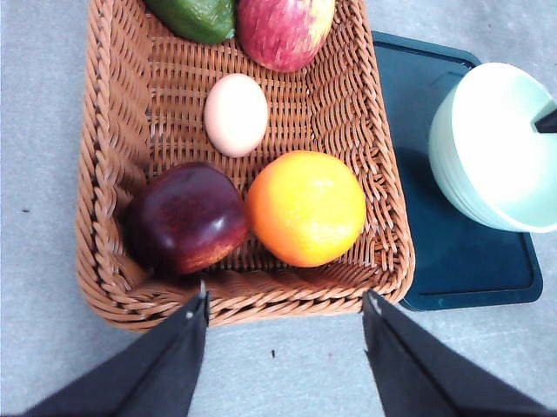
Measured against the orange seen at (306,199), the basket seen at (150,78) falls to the left in the image.
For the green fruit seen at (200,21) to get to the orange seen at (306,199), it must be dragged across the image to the right.
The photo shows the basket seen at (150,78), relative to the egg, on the left.
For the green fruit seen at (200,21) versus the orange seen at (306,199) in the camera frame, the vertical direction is up.
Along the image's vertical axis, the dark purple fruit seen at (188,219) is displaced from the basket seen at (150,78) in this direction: down.
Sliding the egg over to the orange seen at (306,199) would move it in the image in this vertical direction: down.
